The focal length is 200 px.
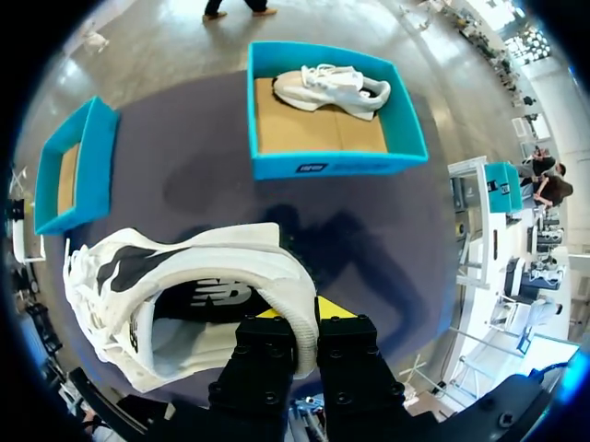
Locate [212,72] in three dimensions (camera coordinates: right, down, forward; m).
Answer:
(-0.266, -0.431, 0.364)

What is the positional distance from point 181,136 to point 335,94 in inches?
14.72

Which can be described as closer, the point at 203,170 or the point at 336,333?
the point at 336,333

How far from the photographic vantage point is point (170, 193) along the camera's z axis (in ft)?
1.158

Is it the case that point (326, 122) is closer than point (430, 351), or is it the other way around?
point (326, 122)

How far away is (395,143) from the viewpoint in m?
0.446

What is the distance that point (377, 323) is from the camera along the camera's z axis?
487mm

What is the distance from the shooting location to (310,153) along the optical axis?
0.288 m

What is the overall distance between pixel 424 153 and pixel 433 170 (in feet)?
0.810

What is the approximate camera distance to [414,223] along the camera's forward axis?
51.4cm

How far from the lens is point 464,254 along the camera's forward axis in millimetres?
1142

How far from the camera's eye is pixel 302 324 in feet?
0.271

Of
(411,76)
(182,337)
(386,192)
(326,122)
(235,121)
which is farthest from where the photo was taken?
(411,76)

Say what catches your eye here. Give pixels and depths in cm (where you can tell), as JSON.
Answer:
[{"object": "sneaker", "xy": [184, 276], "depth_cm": 8.1}, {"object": "dark insole", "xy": [217, 299]}, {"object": "whole shoebox", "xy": [331, 165], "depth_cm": 35.8}]

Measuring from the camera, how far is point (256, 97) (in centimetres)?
39.3

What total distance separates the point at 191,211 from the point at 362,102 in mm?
466

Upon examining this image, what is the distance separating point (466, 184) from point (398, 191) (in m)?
1.002

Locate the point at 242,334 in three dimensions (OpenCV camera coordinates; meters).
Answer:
(-0.029, 0.049, 0.074)
